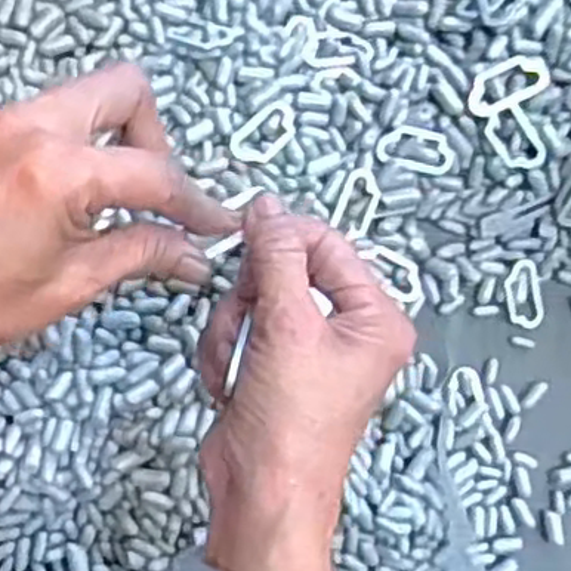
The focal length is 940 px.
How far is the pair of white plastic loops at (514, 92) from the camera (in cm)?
46.4
